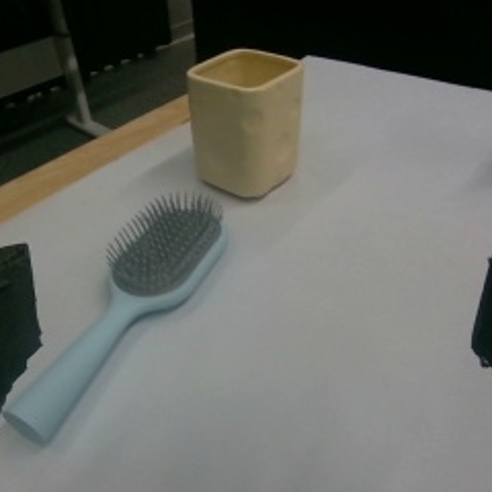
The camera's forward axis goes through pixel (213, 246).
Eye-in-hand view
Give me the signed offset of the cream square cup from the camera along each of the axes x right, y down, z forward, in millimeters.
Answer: (26, -102, 371)
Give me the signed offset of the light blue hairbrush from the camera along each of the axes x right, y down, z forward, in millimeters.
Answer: (-50, 25, 320)
